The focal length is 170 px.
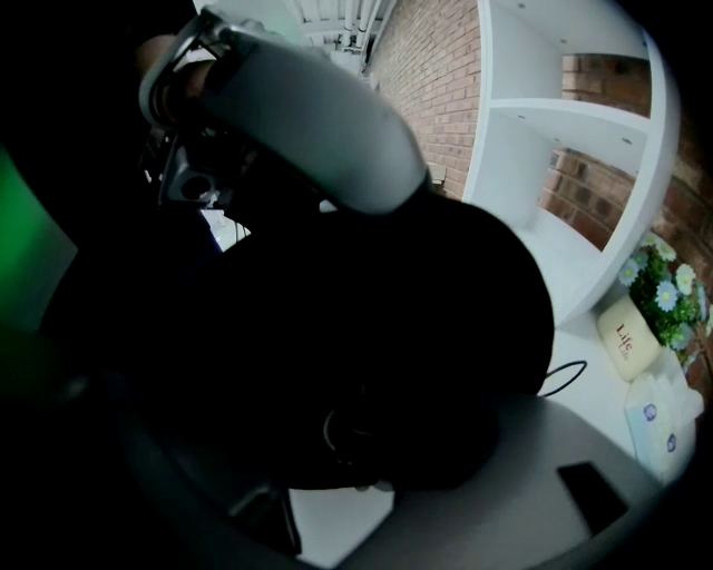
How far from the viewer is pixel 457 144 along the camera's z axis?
62.4 cm

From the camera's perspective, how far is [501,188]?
0.264 m

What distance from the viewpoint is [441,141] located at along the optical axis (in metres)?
0.739

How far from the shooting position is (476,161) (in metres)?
0.246

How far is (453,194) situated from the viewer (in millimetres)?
755

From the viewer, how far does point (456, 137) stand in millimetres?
614
